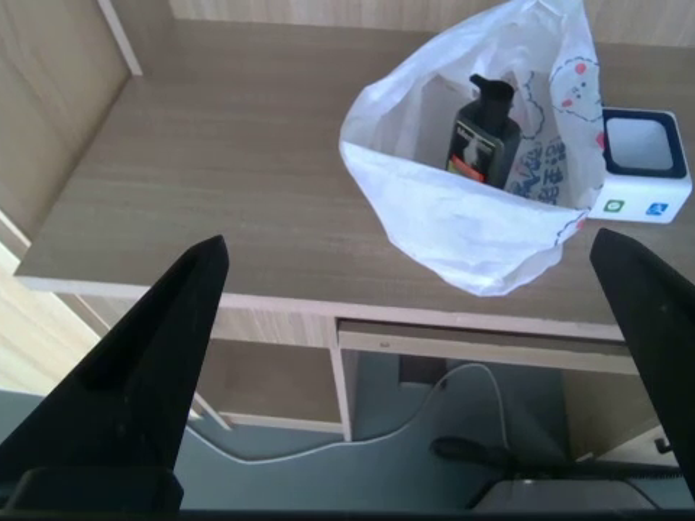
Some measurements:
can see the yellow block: No.
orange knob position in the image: Not in the image.
